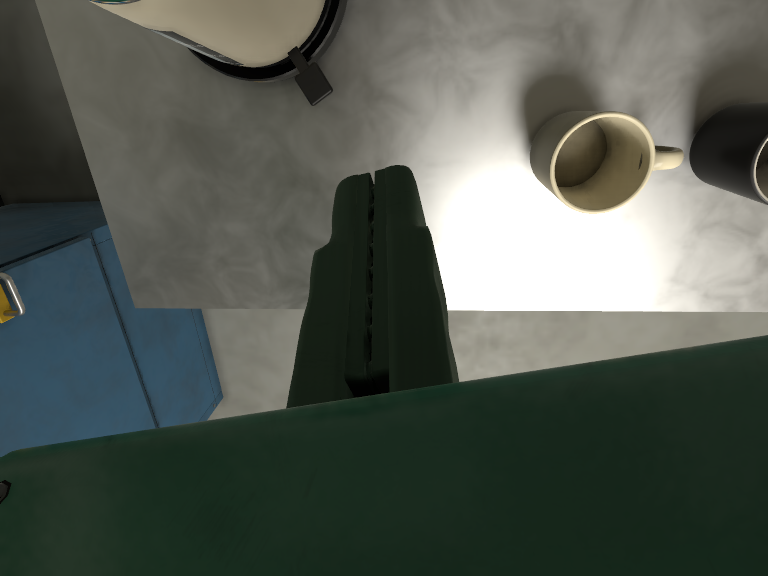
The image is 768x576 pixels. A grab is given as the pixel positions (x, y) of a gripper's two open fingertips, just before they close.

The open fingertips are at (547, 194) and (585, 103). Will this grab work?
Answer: Yes

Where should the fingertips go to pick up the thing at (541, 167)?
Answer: [[545, 193], [592, 105]]

